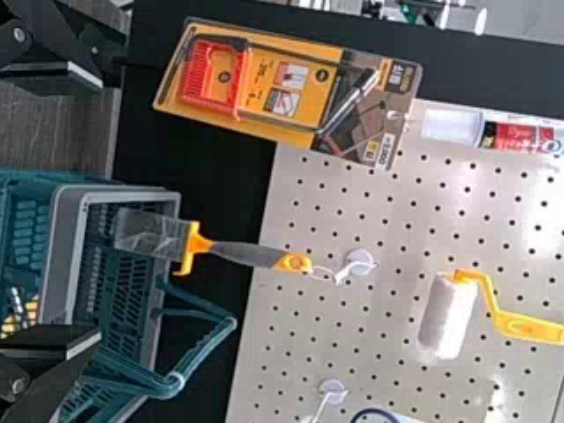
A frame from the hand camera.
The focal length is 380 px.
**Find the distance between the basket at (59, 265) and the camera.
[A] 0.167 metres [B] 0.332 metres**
[B] 0.332 metres

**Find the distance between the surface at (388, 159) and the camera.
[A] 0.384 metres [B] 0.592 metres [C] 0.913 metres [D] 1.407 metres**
[A] 0.384 metres

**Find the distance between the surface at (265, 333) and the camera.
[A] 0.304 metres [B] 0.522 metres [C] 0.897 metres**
[B] 0.522 metres

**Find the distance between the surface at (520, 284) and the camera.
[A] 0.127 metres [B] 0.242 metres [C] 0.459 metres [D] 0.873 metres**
[C] 0.459 metres

